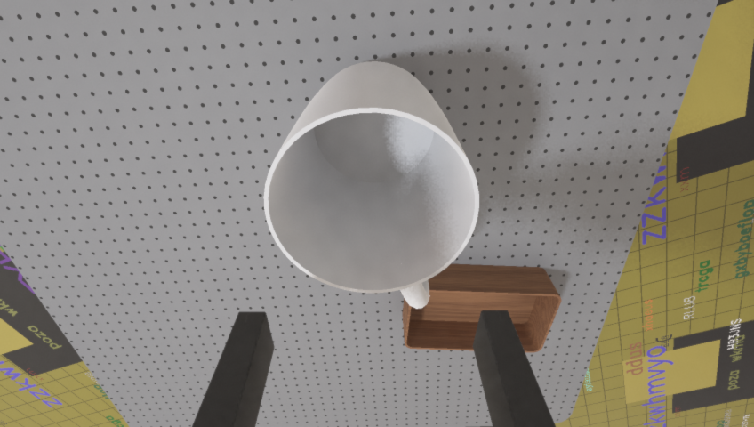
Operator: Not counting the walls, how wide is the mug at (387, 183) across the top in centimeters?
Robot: 7.0 centimetres
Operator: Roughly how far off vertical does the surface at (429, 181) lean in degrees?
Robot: 3°
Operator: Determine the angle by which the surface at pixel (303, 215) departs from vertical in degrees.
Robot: 1°
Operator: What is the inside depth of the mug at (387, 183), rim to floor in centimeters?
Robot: 8.6 centimetres
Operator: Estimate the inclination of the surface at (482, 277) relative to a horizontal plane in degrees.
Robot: 90°
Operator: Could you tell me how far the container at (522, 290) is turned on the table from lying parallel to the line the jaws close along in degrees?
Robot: 3°
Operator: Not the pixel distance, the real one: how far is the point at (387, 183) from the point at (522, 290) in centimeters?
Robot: 10.9 centimetres
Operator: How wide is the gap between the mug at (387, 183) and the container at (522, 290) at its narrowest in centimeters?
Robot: 2.8 centimetres
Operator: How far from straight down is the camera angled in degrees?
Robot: 32°
